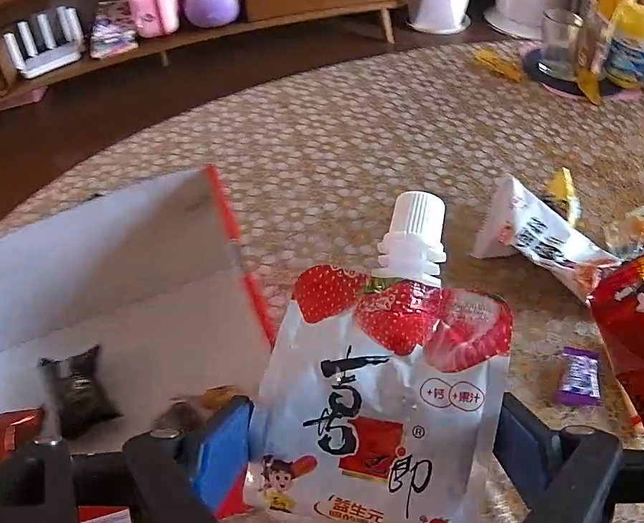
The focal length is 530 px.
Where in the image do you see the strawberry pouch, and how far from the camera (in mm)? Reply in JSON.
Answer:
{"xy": [384, 372], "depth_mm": 134}

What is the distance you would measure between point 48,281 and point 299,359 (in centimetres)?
32.5

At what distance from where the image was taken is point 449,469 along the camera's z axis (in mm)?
122

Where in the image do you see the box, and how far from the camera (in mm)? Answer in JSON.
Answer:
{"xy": [206, 258], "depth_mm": 431}

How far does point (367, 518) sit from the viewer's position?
123 millimetres

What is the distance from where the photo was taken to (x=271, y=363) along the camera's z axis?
144 millimetres

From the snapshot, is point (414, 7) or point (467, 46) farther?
point (414, 7)

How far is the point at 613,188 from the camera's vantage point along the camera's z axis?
475 millimetres

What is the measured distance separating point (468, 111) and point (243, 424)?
0.525 metres

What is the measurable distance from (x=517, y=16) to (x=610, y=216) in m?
1.567

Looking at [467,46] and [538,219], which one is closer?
[538,219]

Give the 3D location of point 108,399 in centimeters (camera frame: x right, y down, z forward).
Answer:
(-15.7, 9.8, 36.0)

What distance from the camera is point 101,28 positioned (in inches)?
59.94

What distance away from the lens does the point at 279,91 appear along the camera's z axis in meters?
0.639

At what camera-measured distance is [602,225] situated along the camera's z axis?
44.4 centimetres

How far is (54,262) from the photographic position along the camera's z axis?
0.379m

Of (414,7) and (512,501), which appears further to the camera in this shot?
(414,7)

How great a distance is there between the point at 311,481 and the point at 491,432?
4.7 centimetres

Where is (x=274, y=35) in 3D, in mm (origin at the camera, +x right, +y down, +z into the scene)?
(-185, -817, 1817)
